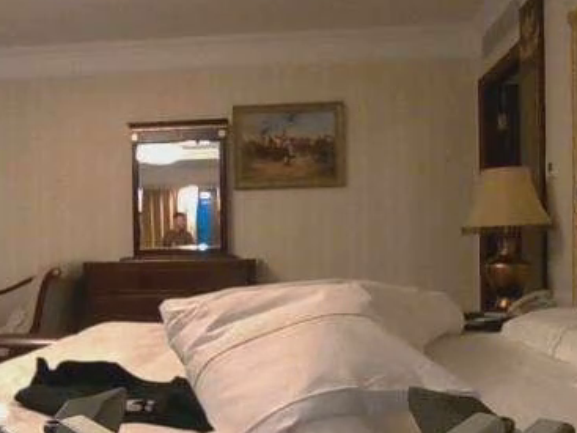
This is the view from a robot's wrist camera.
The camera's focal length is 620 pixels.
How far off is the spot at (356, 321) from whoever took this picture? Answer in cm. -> Approx. 103.7 centimeters
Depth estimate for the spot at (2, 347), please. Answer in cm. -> Approx. 250.8 centimeters
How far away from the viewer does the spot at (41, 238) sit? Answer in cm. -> Approx. 438.0 centimeters
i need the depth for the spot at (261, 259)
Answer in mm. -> Approx. 4373 millimeters
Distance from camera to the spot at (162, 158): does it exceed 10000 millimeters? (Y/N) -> N
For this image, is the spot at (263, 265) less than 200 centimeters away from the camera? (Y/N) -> N
